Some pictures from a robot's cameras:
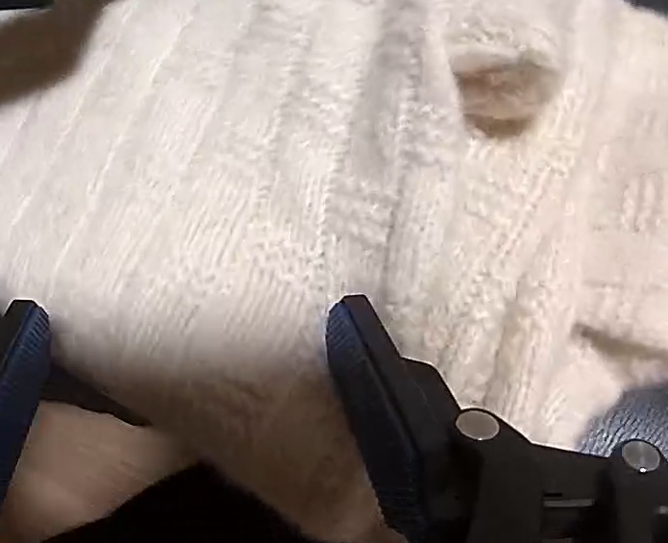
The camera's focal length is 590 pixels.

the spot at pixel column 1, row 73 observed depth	15.4cm
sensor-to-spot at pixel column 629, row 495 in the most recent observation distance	7.6cm
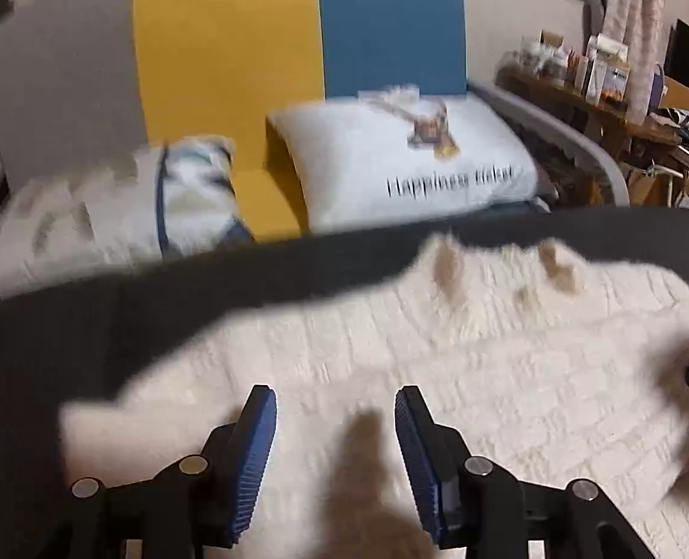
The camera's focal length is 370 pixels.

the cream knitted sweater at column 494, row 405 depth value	14.5cm
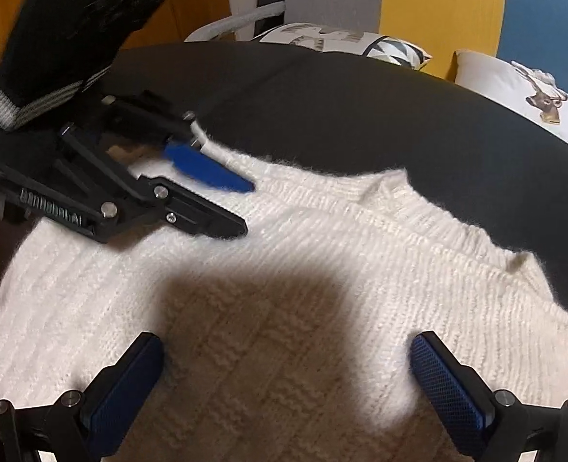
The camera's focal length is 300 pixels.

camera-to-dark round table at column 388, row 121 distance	27.0cm
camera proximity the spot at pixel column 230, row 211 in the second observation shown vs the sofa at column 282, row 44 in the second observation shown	the spot at pixel column 230, row 211 in the second observation shown
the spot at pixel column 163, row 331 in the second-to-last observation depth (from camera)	20.4cm
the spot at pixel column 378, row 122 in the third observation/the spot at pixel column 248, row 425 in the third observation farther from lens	the spot at pixel column 378, row 122 in the third observation
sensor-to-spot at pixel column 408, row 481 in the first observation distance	8.5cm
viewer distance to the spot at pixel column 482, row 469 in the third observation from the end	8.1cm
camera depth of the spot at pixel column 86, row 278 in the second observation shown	24.2cm
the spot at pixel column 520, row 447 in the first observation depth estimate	8.5cm
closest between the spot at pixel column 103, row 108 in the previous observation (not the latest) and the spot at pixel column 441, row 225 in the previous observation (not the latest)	the spot at pixel column 441, row 225 in the previous observation (not the latest)
